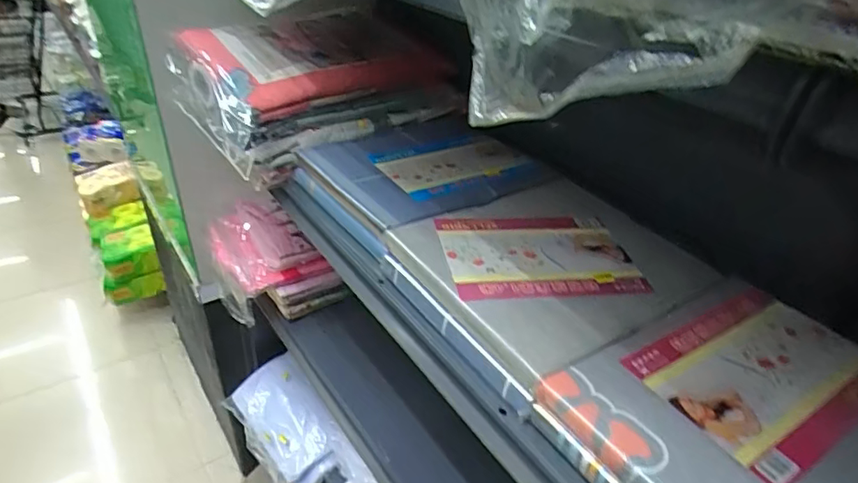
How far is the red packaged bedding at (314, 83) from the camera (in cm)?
87.5
